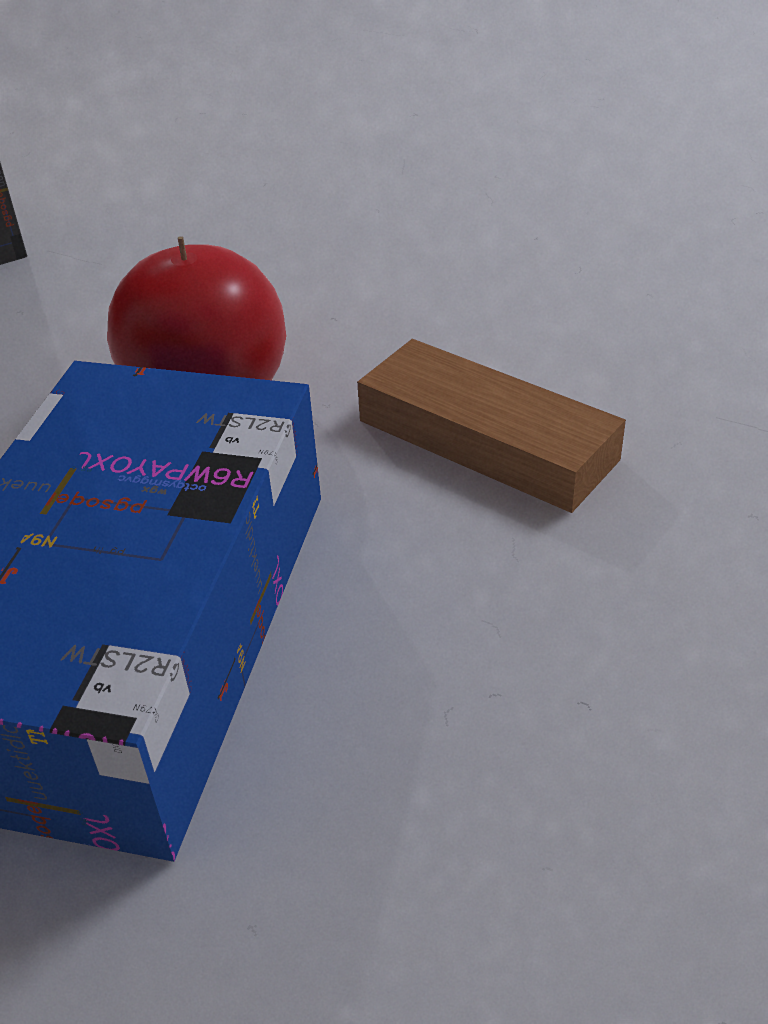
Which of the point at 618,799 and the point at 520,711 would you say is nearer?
the point at 618,799

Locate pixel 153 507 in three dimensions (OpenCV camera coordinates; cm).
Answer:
(-7.9, -0.2, 38.1)

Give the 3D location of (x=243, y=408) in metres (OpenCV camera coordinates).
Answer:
(-0.053, -0.039, 0.422)

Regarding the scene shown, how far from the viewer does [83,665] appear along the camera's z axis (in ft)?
1.08

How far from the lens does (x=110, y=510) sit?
0.38 meters

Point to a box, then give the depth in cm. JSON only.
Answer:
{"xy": [140, 591], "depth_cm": 35.2}

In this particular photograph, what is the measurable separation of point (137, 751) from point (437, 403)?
0.748 feet

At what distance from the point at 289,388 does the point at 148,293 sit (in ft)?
0.29

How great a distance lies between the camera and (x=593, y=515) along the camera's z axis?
45.9 cm

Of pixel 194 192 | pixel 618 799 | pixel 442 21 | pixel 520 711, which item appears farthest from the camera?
pixel 442 21

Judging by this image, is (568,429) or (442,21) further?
(442,21)

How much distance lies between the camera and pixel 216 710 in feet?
1.22

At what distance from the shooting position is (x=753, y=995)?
0.31 metres

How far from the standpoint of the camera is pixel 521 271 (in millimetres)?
607

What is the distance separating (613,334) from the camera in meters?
0.56

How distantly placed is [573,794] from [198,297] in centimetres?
25.5

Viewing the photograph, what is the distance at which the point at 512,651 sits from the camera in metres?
0.41

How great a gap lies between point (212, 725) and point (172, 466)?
9.4 cm
